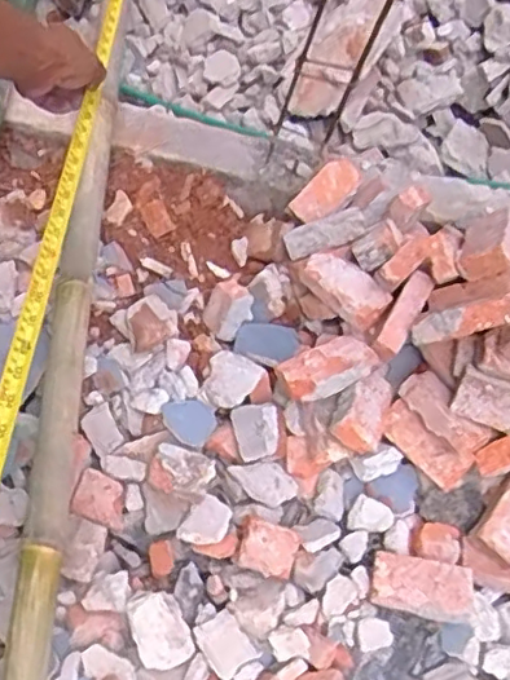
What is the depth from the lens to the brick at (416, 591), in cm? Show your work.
Edge pixels: (370, 577), (475, 599)
Physical size across the view ≈ 17.5 cm
Apparent size = √((475 − 370)² + (599 − 577)²) = 107 px
Focal length ≈ 730 px
Depth = focal length × physical size ÷ apparent size = 730 × 17.5 ÷ 107 = 119.4 cm
